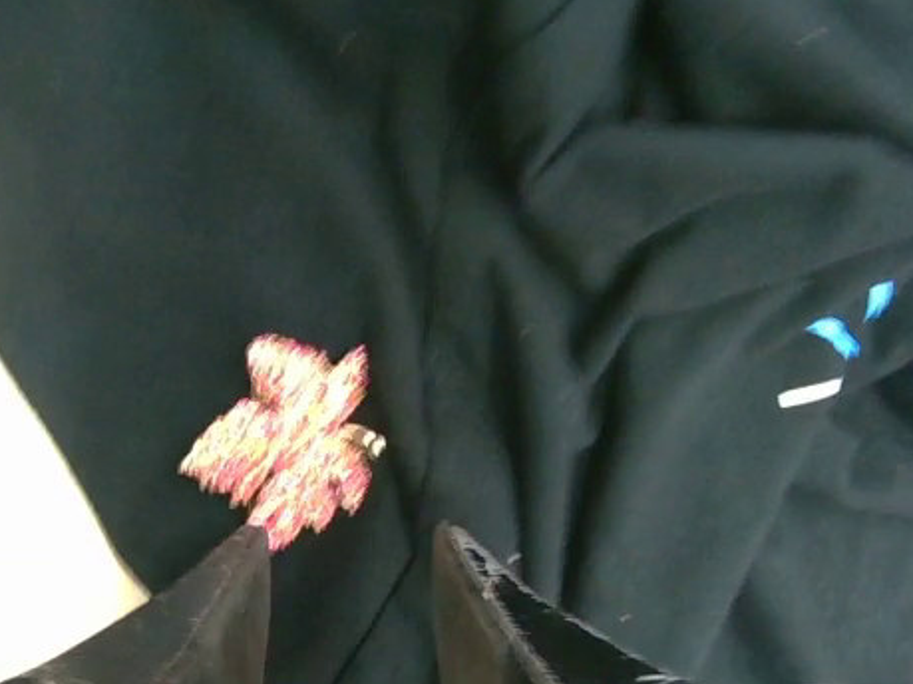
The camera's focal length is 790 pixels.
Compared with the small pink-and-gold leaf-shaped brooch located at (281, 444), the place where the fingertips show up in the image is lower.
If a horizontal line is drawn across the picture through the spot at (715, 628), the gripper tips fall above it.
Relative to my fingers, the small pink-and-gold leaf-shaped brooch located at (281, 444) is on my left.
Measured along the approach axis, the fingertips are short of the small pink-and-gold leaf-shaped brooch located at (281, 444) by 0.8 inches.
